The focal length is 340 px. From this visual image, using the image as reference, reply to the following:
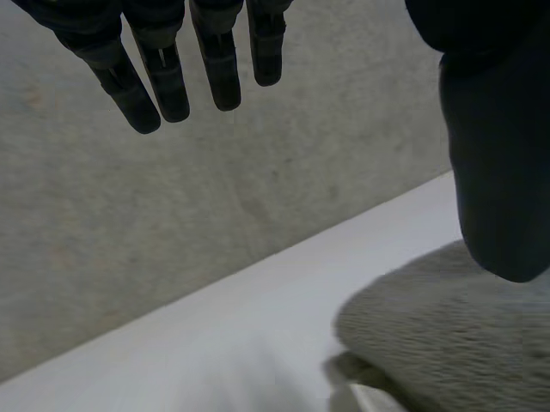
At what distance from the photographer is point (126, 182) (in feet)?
1.93

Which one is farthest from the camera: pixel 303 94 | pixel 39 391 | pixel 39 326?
pixel 303 94

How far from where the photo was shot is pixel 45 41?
21.19 inches

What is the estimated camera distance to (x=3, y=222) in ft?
1.73

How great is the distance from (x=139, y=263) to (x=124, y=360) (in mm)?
194

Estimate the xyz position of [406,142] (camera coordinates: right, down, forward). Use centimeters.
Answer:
(30.9, -15.7, 79.8)

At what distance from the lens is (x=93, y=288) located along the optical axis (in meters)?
0.57

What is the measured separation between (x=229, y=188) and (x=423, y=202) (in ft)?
1.25

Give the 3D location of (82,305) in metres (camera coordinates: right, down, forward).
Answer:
(-0.328, 0.164, 0.569)

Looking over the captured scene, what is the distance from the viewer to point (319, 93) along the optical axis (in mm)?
714

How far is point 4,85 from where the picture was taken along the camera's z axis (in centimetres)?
52.2

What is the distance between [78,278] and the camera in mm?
565

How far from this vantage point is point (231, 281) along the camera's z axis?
23.96 inches

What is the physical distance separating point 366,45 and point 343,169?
28.7 cm

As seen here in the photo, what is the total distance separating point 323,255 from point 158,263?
0.30 m

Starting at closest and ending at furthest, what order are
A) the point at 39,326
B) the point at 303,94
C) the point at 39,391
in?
the point at 39,391 < the point at 39,326 < the point at 303,94

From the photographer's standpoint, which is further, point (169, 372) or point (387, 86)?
point (387, 86)

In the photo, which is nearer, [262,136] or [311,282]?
[311,282]

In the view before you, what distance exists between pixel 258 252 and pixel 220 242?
0.08 meters

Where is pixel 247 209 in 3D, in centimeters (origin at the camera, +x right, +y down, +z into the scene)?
(-5.5, 0.0, 66.6)

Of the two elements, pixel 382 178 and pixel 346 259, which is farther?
pixel 382 178

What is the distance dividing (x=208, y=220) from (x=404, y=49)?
1.982 ft

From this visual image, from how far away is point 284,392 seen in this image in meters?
0.27
